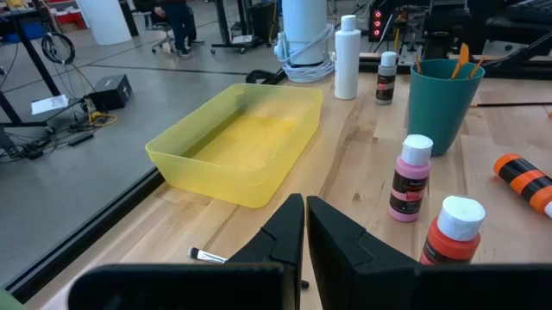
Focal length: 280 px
Input: How far is pixel (231, 128) from where the picture was taken? In centimeters, please. Roughly is fine. Number only.
Output: 53
Input: distance camera pixel (520, 116)
In centimeters, please. Roughly is fine. Number only.
Output: 48
Input: Quick one: depth of pixel (479, 122)? In centimeters, please. Roughly is fine. Number only.
Output: 48
Input: depth of pixel (57, 121)
In centimeters, please. Roughly is fine. Number only.
Output: 261
